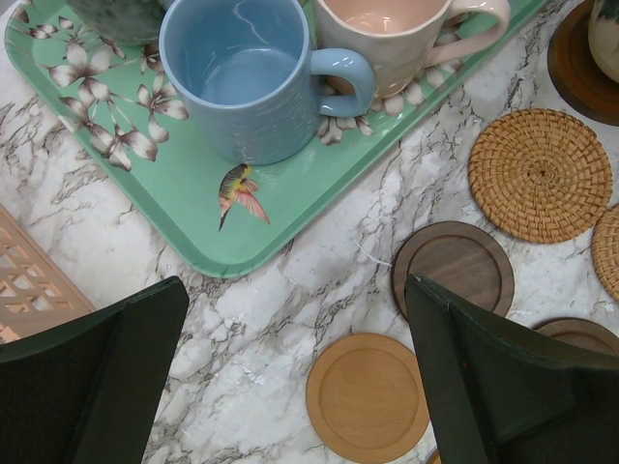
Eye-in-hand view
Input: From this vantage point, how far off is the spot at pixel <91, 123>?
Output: 314 mm
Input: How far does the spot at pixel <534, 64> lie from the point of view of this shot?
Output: 307 mm
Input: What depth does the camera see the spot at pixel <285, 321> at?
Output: 286 mm
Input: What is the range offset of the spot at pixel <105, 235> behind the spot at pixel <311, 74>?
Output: 65 mm
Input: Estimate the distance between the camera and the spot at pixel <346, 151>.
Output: 300 mm
